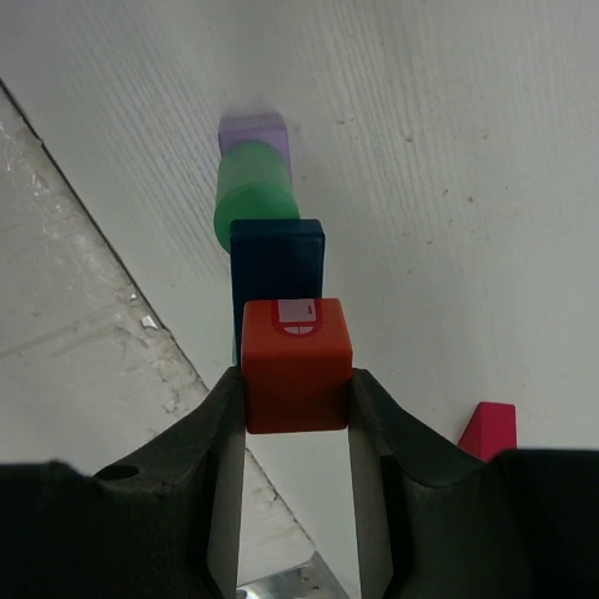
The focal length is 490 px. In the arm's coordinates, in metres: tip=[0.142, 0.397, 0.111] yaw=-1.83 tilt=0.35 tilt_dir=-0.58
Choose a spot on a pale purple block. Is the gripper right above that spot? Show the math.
Pale purple block: pixel (260, 127)
Spot straight below the gripper: (302, 366)
Offset right in the picture ≈ -0.007 m
Offset up in the picture ≈ 0.050 m
Picture right, in the arm's axes = (cos(yaw), sin(yaw)) = (cos(-1.83), sin(-1.83)) = (-0.256, -0.967)
Picture up, in the arm's axes = (-sin(yaw), cos(yaw)) = (0.967, -0.256)
Move = offset right × picture right + offset up × picture up = -0.007 × (-0.256, -0.967) + 0.050 × (0.967, -0.256) = (0.050, -0.006) m
Target = tip + move = (0.142, 0.397) + (0.050, -0.006) = (0.192, 0.391) m
Length of the move = √(0.050² + (-0.006)²) = 0.050 m
Lined up (within 0.02 m)? 0.050 ≥ 0.02, so no
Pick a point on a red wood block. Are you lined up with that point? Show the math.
Red wood block: pixel (295, 340)
Spot straight below the gripper: (302, 366)
Offset right in the picture ≈ -0.003 m
Offset up in the picture ≈ 0.014 m
Picture right, in the arm's axes = (cos(yaw), sin(yaw)) = (cos(-1.83), sin(-1.83)) = (-0.256, -0.967)
Picture up, in the arm's axes = (-sin(yaw), cos(yaw)) = (0.967, -0.256)
Move = offset right × picture right + offset up × picture up = -0.003 × (-0.256, -0.967) + 0.014 × (0.967, -0.256) = (0.014, -0.001) m
Target = tip + move = (0.142, 0.397) + (0.014, -0.001) = (0.156, 0.396) m
Length of the move = √(0.014² + (-0.001)²) = 0.014 m
Lined up (within 0.02 m)? 0.014 < 0.02, so yes
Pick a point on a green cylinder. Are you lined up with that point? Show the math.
Green cylinder: pixel (253, 181)
Spot straight below the gripper: (302, 366)
Offset right in the picture ≈ -0.012 m
Offset up in the picture ≈ 0.045 m
Picture right, in the arm's axes = (cos(yaw), sin(yaw)) = (cos(-1.83), sin(-1.83)) = (-0.256, -0.967)
Picture up, in the arm's axes = (-sin(yaw), cos(yaw)) = (0.967, -0.256)
Move = offset right × picture right + offset up × picture up = -0.012 × (-0.256, -0.967) + 0.045 × (0.967, -0.256) = (0.047, 0.000) m
Target = tip + move = (0.142, 0.397) + (0.047, 0.000) = (0.189, 0.397) m
Length of the move = √(0.047² + 0.000²) = 0.047 m
Lined up (within 0.02 m)? 0.047 ≥ 0.02, so no
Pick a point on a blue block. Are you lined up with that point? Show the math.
Blue block: pixel (276, 255)
Spot straight below the gripper: (302, 366)
Offset right in the picture ≈ -0.006 m
Offset up in the picture ≈ 0.026 m
Picture right, in the arm's axes = (cos(yaw), sin(yaw)) = (cos(-1.83), sin(-1.83)) = (-0.256, -0.967)
Picture up, in the arm's axes = (-sin(yaw), cos(yaw)) = (0.967, -0.256)
Move = offset right × picture right + offset up × picture up = -0.006 × (-0.256, -0.967) + 0.026 × (0.967, -0.256) = (0.027, -0.001) m
Target = tip + move = (0.142, 0.397) + (0.027, -0.001) = (0.169, 0.396) m
Length of the move = √(0.027² + (-0.001)²) = 0.027 m
Lined up (within 0.02 m)? 0.027 ≥ 0.02, so no
